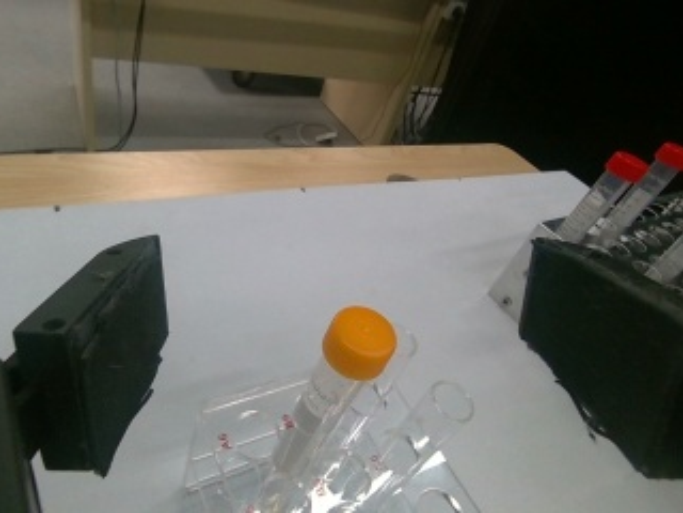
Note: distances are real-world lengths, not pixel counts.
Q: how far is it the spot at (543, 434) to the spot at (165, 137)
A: 1.7 meters.
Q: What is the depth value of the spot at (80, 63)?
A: 1.3 meters.
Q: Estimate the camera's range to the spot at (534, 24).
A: 1.3 meters.
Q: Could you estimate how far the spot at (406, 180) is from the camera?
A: 0.5 meters.
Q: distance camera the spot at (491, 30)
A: 1.3 meters.
